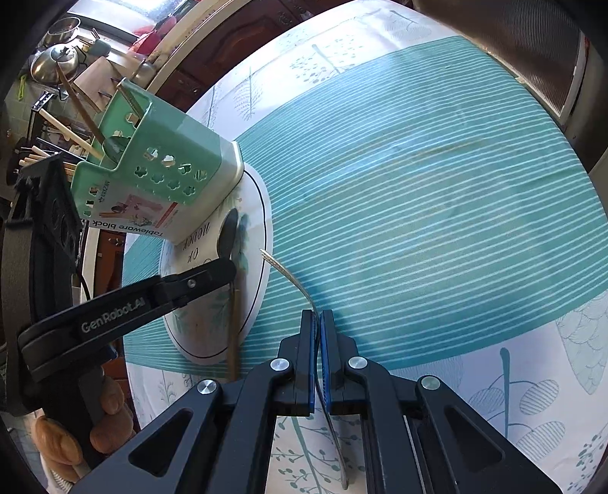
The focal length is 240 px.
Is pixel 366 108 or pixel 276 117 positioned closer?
pixel 366 108

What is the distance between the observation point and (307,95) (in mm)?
202

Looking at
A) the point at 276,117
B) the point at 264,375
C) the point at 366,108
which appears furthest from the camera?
the point at 276,117

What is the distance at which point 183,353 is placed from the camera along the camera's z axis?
0.715ft

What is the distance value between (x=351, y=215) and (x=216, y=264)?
0.326ft

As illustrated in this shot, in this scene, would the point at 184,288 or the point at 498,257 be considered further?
the point at 184,288

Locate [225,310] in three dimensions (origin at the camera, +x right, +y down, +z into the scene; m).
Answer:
(-0.066, 0.053, 0.186)

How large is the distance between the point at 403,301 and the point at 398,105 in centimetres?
14.2

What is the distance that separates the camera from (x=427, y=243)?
4.61 inches

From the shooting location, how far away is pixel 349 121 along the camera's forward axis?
0.17 meters

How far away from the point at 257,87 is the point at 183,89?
1.970 ft

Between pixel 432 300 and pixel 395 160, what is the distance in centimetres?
9.0

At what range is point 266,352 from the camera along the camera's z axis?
15.7 centimetres

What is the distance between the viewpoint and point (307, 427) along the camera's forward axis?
127 millimetres

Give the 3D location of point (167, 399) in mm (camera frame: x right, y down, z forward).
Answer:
(-193, 206, 232)

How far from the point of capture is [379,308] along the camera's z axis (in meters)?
0.12

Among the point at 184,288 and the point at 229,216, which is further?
the point at 229,216

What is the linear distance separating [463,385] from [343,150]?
171 mm

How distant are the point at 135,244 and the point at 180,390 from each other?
0.32 metres

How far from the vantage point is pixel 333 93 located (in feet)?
0.60

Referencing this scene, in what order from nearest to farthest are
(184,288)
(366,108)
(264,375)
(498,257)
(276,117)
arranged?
(264,375) → (498,257) → (184,288) → (366,108) → (276,117)

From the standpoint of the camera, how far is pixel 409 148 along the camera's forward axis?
0.439 feet

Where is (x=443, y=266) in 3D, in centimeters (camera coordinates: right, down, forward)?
(7.4, 1.0, 11.0)
